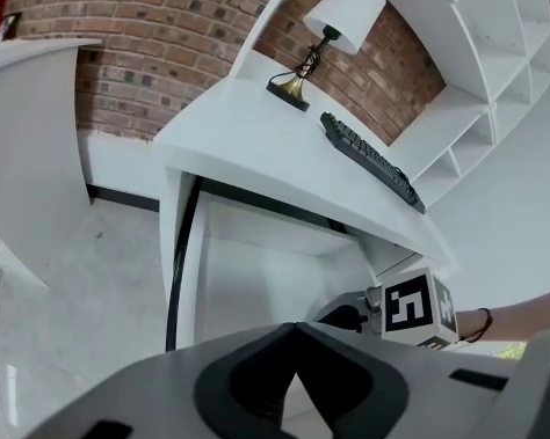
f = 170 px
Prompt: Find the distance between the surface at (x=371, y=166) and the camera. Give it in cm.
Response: Looks like 33.1 cm.

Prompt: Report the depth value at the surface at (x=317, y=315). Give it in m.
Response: 0.254 m, roughly.

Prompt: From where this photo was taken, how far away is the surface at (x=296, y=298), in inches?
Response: Its depth is about 11.9 in.

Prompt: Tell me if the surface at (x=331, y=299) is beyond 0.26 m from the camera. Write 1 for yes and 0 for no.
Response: 1

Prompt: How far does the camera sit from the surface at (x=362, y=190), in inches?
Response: That's 8.5 in.

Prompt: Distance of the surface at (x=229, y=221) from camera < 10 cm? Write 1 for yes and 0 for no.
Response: 0

